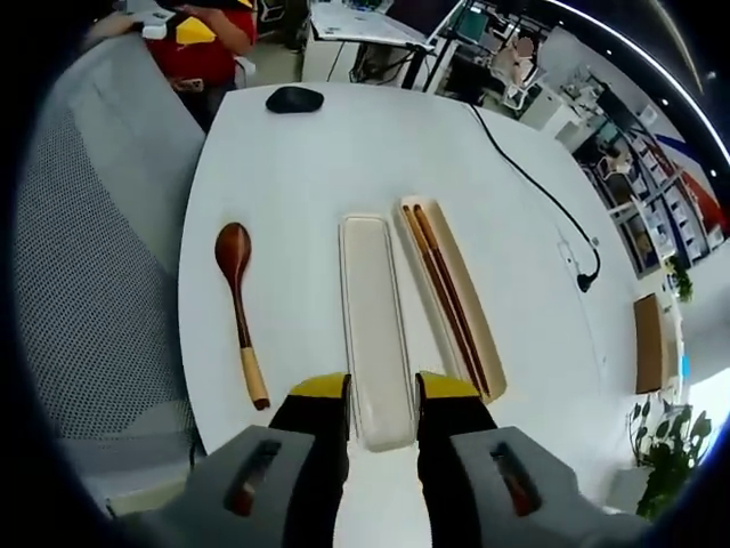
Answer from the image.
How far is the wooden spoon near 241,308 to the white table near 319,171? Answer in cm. 19.0 cm.
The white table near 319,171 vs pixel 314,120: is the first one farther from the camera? No.
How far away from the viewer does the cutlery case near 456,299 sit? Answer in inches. 9.5 in.
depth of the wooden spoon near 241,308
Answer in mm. 191 mm.
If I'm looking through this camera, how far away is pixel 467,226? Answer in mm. 307 mm.
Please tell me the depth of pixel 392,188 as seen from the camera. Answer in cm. 29.9 cm.
